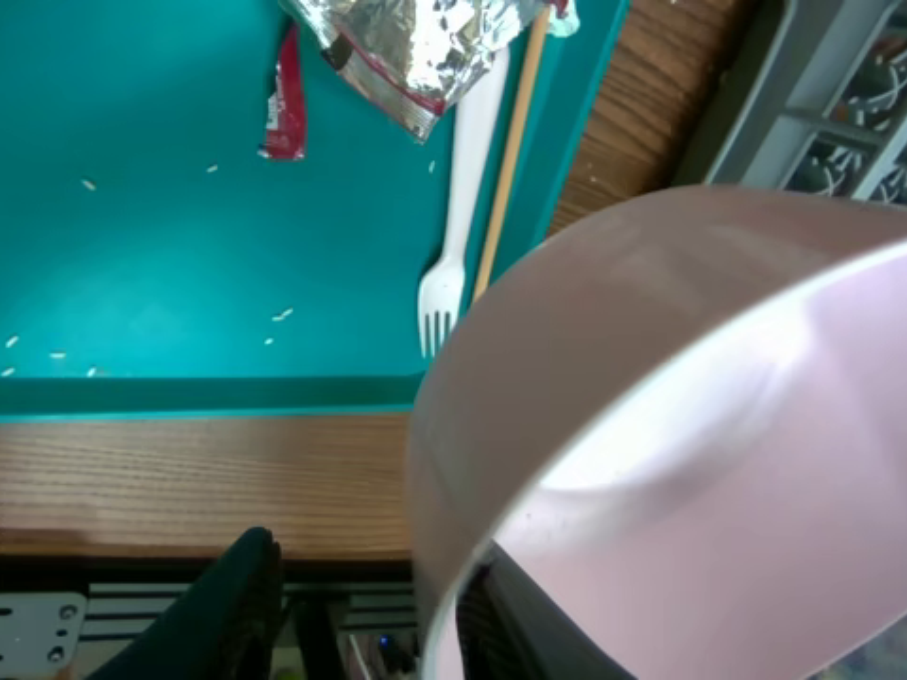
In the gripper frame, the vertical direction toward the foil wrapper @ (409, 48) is up.
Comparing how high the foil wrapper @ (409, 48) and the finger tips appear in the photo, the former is higher.
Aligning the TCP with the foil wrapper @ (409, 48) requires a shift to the right.
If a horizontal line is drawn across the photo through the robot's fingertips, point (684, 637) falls below it.
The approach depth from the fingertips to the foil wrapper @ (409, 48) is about 18 cm.
